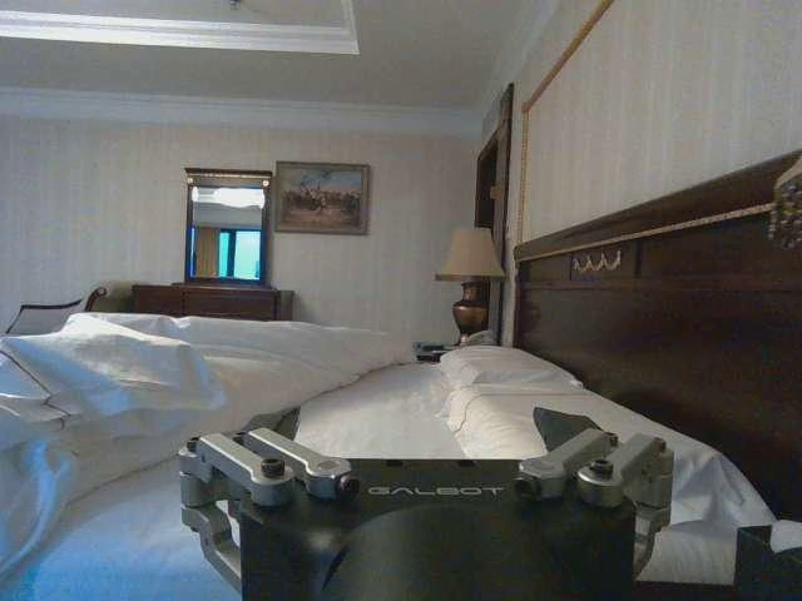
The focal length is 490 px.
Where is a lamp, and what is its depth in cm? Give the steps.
Pixel: (471, 263)
Edge pixels: (455, 232), (486, 322)
Apparent span = √((486 − 455)² + (322 − 232)²) = 95 px
Physical span ≈ 57.3 cm
Distance from the camera = focal length × physical span / apparent span = 490 × 57.3 / 95 = 295.5 cm
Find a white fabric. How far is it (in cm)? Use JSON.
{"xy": [466, 366], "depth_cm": 180.7}
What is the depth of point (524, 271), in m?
2.410
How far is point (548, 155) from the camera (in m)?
2.277
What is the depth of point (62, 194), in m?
4.187
